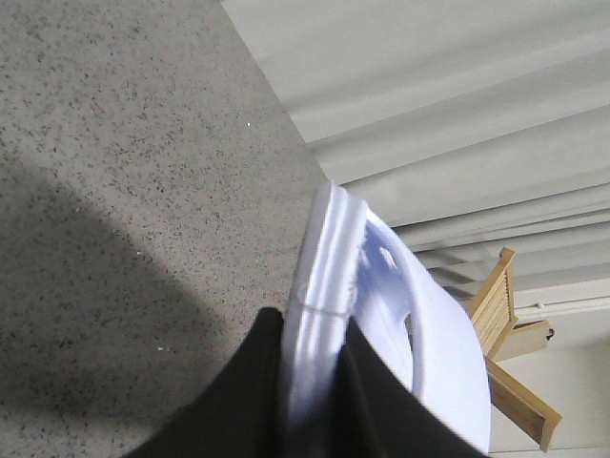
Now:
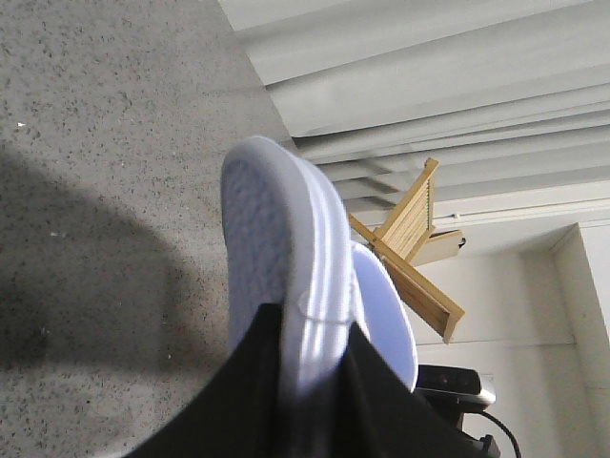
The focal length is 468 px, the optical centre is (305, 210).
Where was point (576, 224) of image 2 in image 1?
out of view
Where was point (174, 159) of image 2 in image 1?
[257, 266]
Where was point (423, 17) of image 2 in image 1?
[484, 119]
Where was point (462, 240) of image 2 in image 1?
[550, 332]
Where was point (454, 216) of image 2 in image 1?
[537, 305]
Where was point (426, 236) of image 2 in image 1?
[509, 328]
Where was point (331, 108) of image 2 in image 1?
[398, 203]
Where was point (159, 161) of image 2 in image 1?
[245, 270]
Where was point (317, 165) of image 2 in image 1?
hidden
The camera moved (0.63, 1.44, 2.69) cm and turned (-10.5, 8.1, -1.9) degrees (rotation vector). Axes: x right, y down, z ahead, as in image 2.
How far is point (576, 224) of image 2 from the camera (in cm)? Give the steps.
Match in image 1: out of view, so can't triangulate
Estimated depth ~ 153.7 cm
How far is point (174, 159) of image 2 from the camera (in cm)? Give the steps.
Match in image 1: (257, 266)
Lens distortion: small
Without the rotation = (257, 266) rotated by (10.5, -8.1, 1.9) degrees = (188, 177)
Parallax in y = 177 - 159 = 18 px
Pixels from centre = 177 - 210 = -33 px
Depth = (focal length * move down - pixels from centre * move ahead) / parallax = (468 * 1.44 - (-33) * 2.69) / 18 = (673.92 - (-88.77)) / 18 = 762.69 / 18 = 42.4 cm
